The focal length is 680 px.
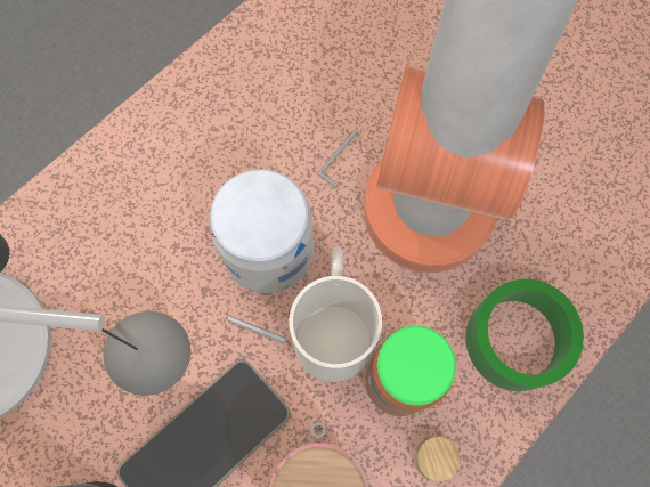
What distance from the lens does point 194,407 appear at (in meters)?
0.620

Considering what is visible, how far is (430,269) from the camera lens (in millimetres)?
650

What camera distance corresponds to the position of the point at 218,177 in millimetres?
693

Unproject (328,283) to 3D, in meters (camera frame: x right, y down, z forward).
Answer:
(0.003, 0.033, 0.563)

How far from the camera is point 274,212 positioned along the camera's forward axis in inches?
22.33

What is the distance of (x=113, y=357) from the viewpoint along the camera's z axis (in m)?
0.529

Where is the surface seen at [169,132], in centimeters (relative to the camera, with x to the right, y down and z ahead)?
(-15.8, -11.3, 70.7)

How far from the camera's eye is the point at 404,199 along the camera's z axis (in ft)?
1.968

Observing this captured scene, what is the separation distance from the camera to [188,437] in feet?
2.008

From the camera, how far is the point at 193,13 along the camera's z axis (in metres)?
1.749

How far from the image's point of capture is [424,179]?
1.643 ft
